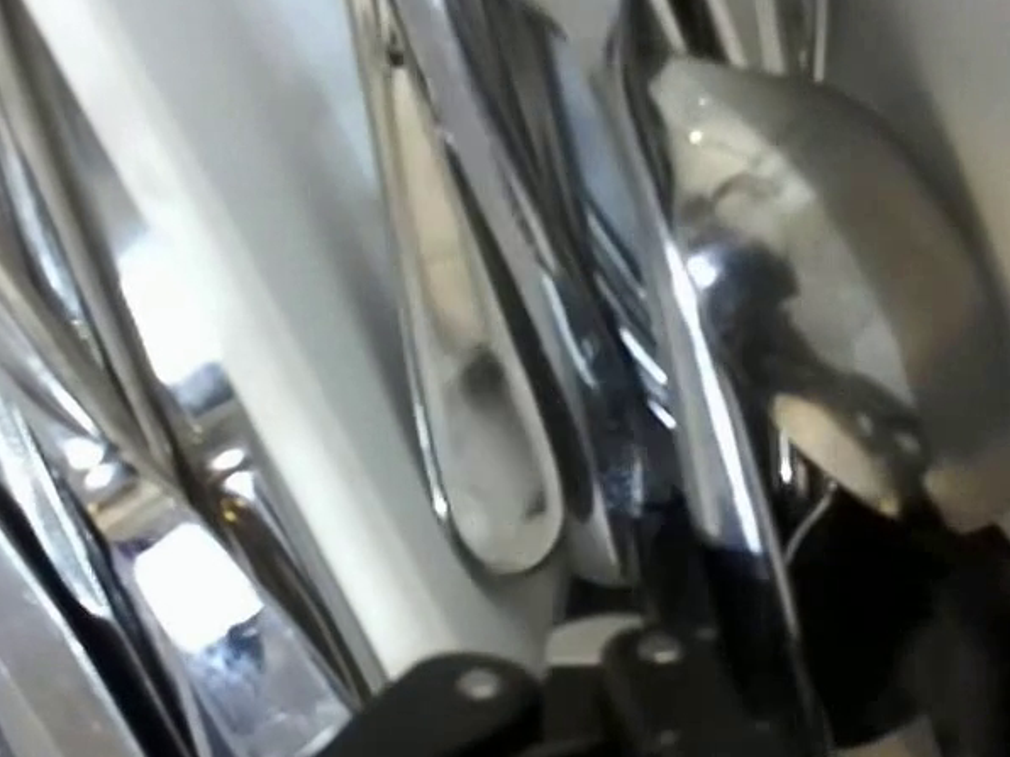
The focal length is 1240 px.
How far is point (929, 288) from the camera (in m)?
0.14
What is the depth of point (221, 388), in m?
0.17
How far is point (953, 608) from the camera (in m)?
0.15
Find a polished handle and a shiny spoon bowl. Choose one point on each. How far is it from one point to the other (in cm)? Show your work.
Polished handle: pixel (707, 417), depth: about 14.5 cm
Shiny spoon bowl: pixel (849, 280), depth: about 14.3 cm
Offset in the image plane: about 2.3 cm
Depth offset = 14.5 - 14.3 = 0.2 cm
Total distance = sqrt(offset in the image plane^2 + depth offset^2) = sqrt(2.3^2 + 0.2^2) = 2.3 cm
